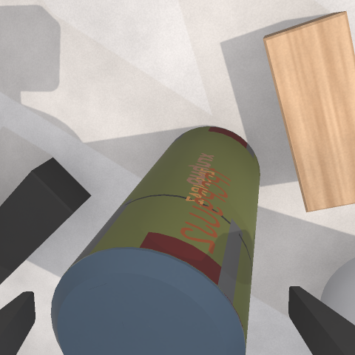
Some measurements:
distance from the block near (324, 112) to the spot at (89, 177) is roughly 13.9 cm
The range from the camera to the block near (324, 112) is 16.3 cm.
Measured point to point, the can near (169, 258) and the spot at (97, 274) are 1.8 cm apart.
